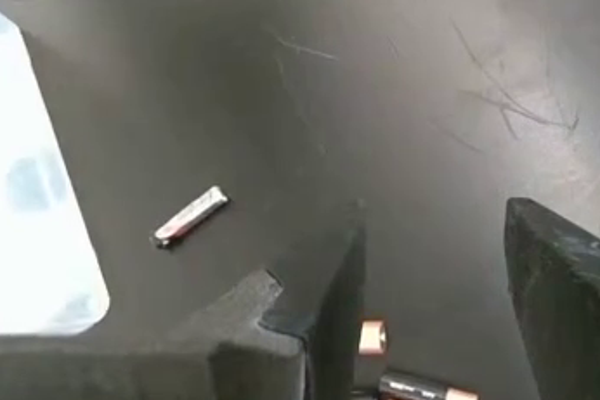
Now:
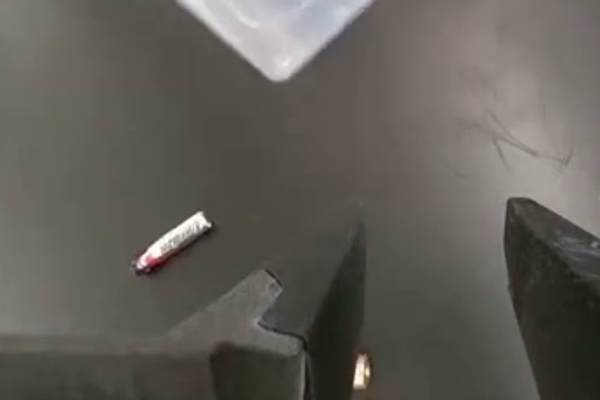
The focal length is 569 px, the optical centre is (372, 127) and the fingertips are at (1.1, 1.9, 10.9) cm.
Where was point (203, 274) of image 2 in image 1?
[221, 246]
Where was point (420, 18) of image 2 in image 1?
out of view
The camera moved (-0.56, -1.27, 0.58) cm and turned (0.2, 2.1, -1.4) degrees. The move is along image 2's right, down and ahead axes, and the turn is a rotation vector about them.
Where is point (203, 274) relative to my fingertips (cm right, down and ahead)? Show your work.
Same point in image 1: (221, 246)
Lens distortion: small
With the camera's turn undone = (221, 246) rotated by (-0.2, -2.1, 1.4) degrees = (195, 245)
Disparity in y = 245 - 274 = -29 px
Pixels from centre = 245 - 127 = 118 px
Depth = (focal length * move down - pixels from centre * move ahead) / disparity = (569 * (-1.27) - 118 * 0.58) / (-29) = (-722.63 - 68.44) / (-29) = -791.07 / (-29) = 27.3 cm
Right of the camera = (x - centre x) * depth / focal length = (203 - 372) * 27.3 / 569 = -8.1 cm
Down from the camera = (y - centre y) * depth / focal length = (274 - 127) * 27.3 / 569 = 7.1 cm
Offset = (right, down, depth) - fingertips = (-8.1, 7.1, 27.3) - (1.1, 1.9, 10.9) = (-9.2, 5.2, 16.4) cm
If I closed now, would that point be between the fingertips? no
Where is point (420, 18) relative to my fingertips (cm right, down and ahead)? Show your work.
Same point in image 1: out of view, so can't triangulate
Depth ~ 30.3 cm
Right of the camera = (x - centre x) * depth / focal length = (420 - 372) * 30.3 / 569 = 2.6 cm
Down from the camera = (y - centre y) * depth / focal length = (18 - 127) * 30.3 / 569 = -5.8 cm
Offset = (right, down, depth) - fingertips = (2.6, -5.8, 30.3) - (1.1, 1.9, 10.9) = (1.5, -7.7, 19.4) cm
If I closed now, would that point be between the fingertips? no
